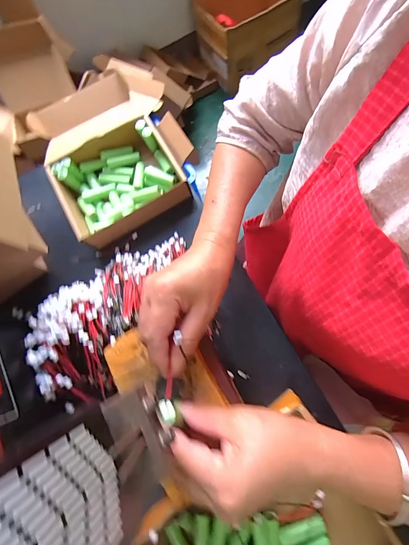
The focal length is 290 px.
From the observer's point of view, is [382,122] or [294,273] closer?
[382,122]

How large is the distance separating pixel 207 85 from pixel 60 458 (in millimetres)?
1529

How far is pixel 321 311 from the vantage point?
0.270 metres

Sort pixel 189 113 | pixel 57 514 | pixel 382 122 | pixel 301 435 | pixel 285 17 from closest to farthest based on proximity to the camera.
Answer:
pixel 57 514 < pixel 382 122 < pixel 301 435 < pixel 285 17 < pixel 189 113

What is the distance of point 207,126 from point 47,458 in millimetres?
1448

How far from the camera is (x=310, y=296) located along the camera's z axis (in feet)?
0.904

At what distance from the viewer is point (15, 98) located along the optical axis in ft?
2.672

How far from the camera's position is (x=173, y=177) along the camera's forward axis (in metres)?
0.421

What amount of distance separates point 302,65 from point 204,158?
115.5cm

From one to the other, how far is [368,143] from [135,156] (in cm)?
35.7

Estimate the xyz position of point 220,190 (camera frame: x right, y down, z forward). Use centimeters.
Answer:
(1.9, -9.2, 30.4)

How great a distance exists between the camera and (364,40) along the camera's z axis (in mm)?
158

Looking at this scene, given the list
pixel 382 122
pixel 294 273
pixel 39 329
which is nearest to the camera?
pixel 382 122

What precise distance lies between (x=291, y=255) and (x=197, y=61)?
1.457 meters

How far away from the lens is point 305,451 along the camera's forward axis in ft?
0.799

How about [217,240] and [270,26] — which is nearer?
[217,240]

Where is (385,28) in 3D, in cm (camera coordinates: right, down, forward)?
(11.2, -15.0, 14.3)

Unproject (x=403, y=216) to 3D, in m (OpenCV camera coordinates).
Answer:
(0.134, -0.039, 0.179)

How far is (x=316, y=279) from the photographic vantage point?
262mm

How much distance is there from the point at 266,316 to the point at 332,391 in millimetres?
180

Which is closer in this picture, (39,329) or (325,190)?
(325,190)

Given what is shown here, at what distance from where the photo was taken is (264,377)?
40.6 centimetres

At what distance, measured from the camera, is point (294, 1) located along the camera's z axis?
92.9 cm
